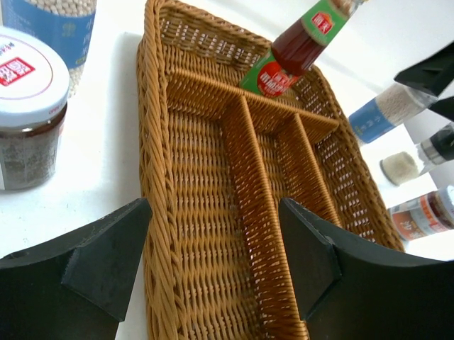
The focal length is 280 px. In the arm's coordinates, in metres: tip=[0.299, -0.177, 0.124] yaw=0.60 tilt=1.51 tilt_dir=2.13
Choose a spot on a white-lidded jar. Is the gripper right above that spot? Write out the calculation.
White-lidded jar: at (33, 72)
Where the gripper would land: (174, 236)
Offset right in the picture ≈ -0.105 m
Offset up in the picture ≈ 0.059 m
Picture right, in the arm's axes = (cos(yaw), sin(yaw)) = (cos(0.60), sin(0.60)) = (0.825, 0.565)
Picture up, in the arm's axes = (-sin(yaw), cos(yaw)) = (-0.565, 0.825)
Move = offset right × picture right + offset up × picture up = -0.105 × (0.825, 0.565) + 0.059 × (-0.565, 0.825) = (-0.120, -0.011) m
Goal = tip + move = (0.299, -0.177) + (-0.120, -0.011) = (0.179, -0.188) m
Length of the move = √((-0.120)² + (-0.011)²) = 0.121 m
Lined up (within 0.02 m)? 0.121 ≥ 0.02, so no
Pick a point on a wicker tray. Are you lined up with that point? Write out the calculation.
Wicker tray: at (225, 150)
Where the gripper would land: (174, 236)
Offset right in the picture ≈ 0.066 m
Offset up in the picture ≈ 0.134 m
Picture right, in the arm's axes = (cos(yaw), sin(yaw)) = (cos(0.60), sin(0.60)) = (0.825, 0.565)
Picture up, in the arm's axes = (-sin(yaw), cos(yaw)) = (-0.565, 0.825)
Move = offset right × picture right + offset up × picture up = 0.066 × (0.825, 0.565) + 0.134 × (-0.565, 0.825) = (-0.021, 0.148) m
Goal = tip + move = (0.299, -0.177) + (-0.021, 0.148) = (0.278, -0.029) m
Length of the move = √((-0.021)² + 0.148²) = 0.149 m
Lined up (within 0.02 m)? 0.149 ≥ 0.02, so no
